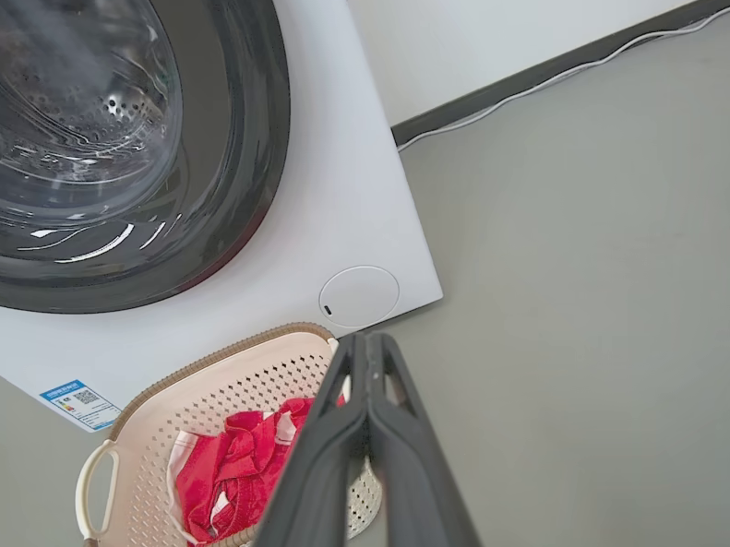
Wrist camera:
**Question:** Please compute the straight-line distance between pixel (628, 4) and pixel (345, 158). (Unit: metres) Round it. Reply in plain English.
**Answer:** Straight line: 0.81 m.

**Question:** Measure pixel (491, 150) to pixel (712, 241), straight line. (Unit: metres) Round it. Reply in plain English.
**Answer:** Estimated: 0.46 m.

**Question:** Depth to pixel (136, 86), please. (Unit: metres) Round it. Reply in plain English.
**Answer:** 0.44 m from the camera.

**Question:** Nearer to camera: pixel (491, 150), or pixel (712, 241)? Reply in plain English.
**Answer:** That would be pixel (712, 241).

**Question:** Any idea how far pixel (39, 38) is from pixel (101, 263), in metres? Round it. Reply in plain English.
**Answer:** Around 0.22 m, point to point.

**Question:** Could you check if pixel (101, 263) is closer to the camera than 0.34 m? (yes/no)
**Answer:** no

